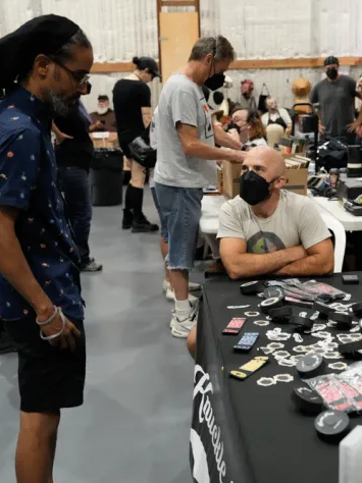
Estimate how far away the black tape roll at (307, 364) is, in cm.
173.8
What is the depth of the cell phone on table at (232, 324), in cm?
210.0
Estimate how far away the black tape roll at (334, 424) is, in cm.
144.8
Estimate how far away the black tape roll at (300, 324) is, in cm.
204.3
